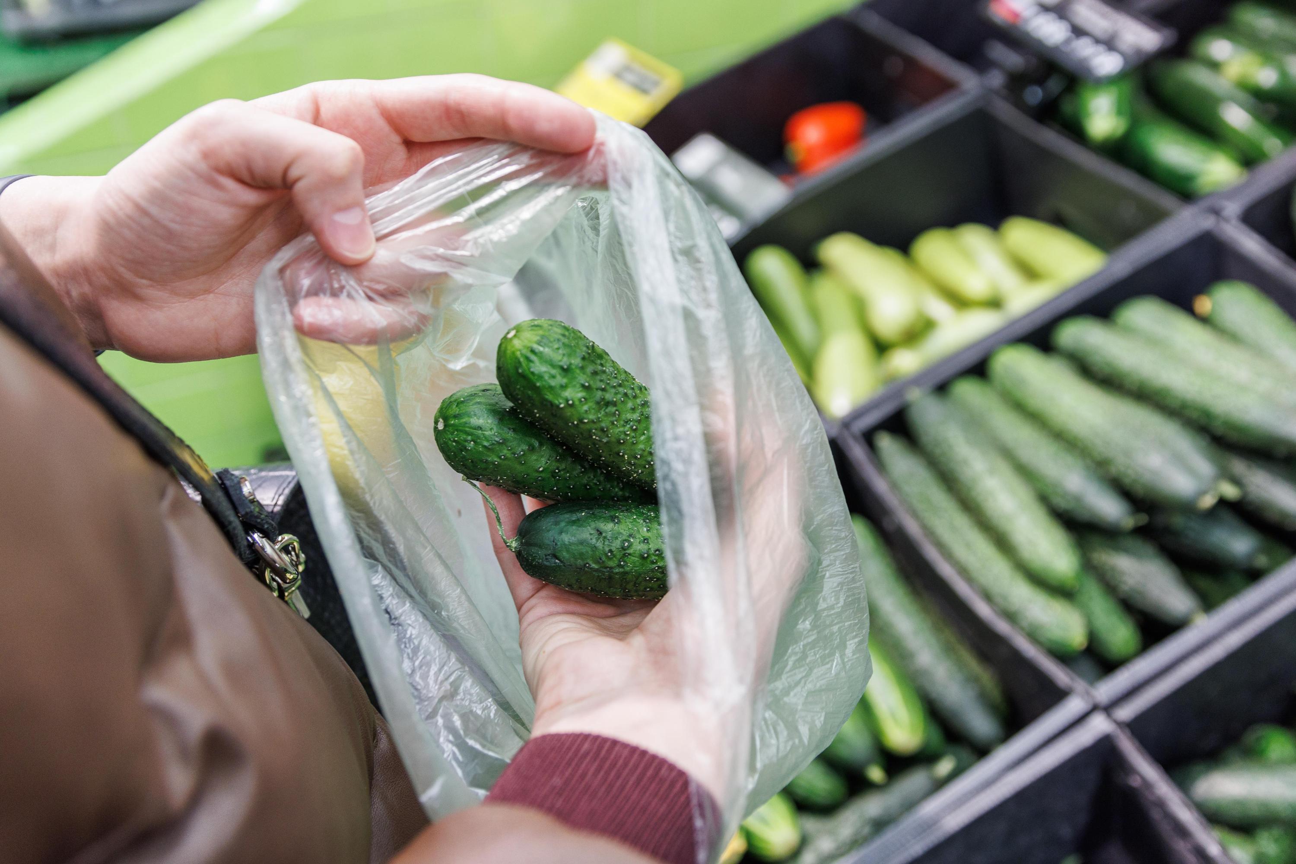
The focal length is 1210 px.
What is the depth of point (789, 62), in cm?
113.8
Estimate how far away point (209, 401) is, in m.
1.039
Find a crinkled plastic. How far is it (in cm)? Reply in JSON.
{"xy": [703, 438], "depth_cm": 53.1}
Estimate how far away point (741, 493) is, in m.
0.547
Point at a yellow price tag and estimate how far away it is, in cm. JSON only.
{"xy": [622, 83], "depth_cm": 106.0}
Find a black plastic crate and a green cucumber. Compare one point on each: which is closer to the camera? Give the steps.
Black plastic crate: pixel (808, 83), depth ≈ 116.1 cm
Green cucumber: pixel (924, 648), depth ≈ 80.1 cm
Compare the depths: 80.1 < 116.1
Closer to the camera: green cucumber
